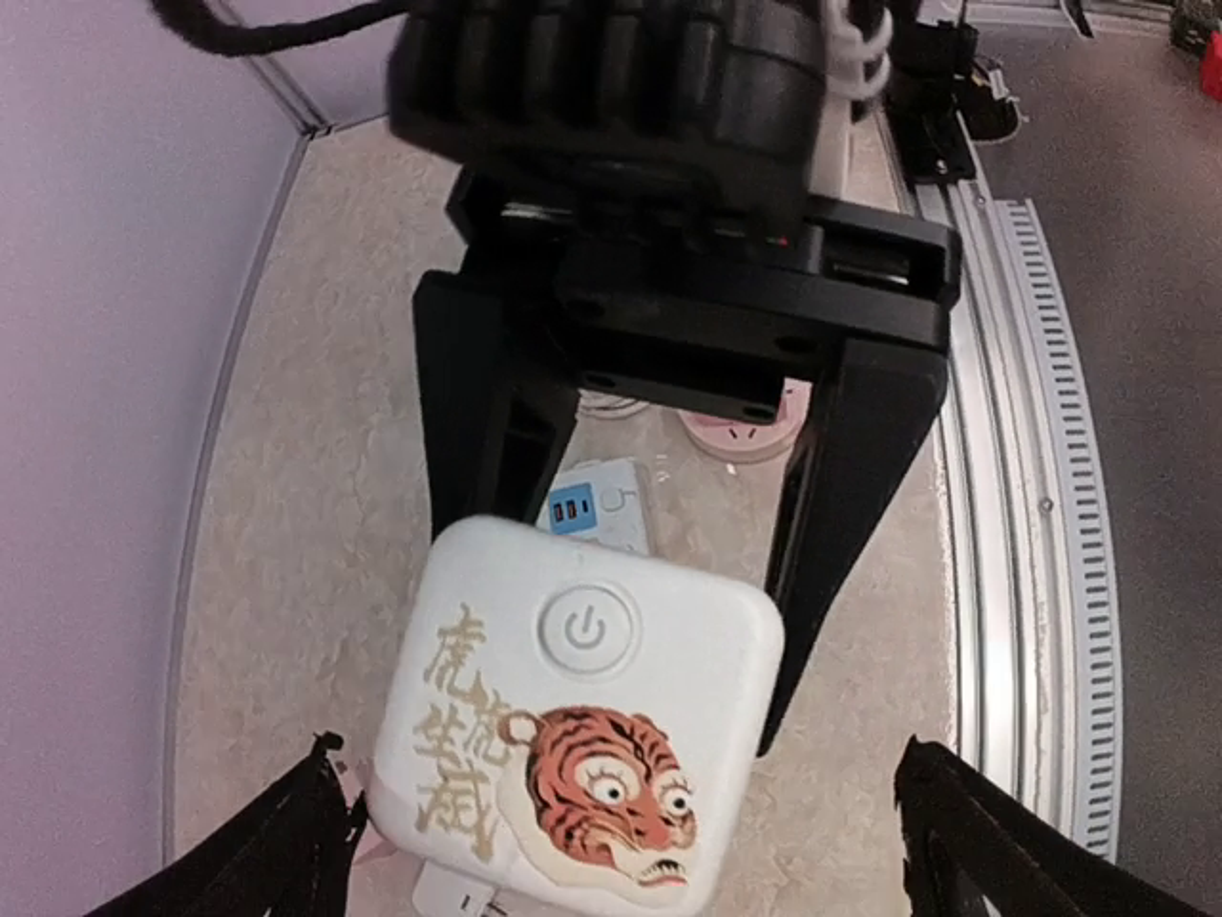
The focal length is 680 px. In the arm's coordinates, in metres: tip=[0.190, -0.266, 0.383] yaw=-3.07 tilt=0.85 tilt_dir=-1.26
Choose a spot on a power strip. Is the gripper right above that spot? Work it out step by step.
Power strip: pixel (596, 501)
Spot straight below the gripper: (621, 794)
Gap right in the image ≈ -0.107 m
Gap up in the image ≈ 0.158 m
Image right, in the arm's axes = (cos(yaw), sin(yaw)) = (cos(-3.07), sin(-3.07)) = (-0.997, -0.072)
Image up, in the arm's axes = (-sin(yaw), cos(yaw)) = (0.072, -0.997)
Move = gap right · image right + gap up · image up = -0.107 · (-0.997, -0.072) + 0.158 · (0.072, -0.997) = (0.118, -0.150) m
Goal = tip + move = (0.190, -0.266) + (0.118, -0.150) = (0.308, -0.416) m
Distance to move = √(0.118² + (-0.150)²) = 0.191 m
Lined up (within 0.02 m)? 0.191 ≥ 0.02, so no
